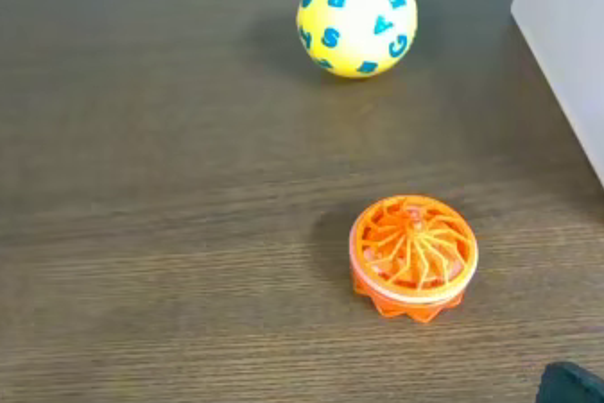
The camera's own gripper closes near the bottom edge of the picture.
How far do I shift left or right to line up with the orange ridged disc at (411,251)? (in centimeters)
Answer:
The left-right offset of the orange ridged disc at (411,251) with respect to the end effector is 5.9 cm to the right.
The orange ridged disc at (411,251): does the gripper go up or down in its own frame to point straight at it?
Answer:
In the end effector's frame, pointing straight at the orange ridged disc at (411,251) requires the gripper to move down.
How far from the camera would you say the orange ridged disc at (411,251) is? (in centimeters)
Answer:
From the viewpoint of this photo, the orange ridged disc at (411,251) is 23.5 cm away.
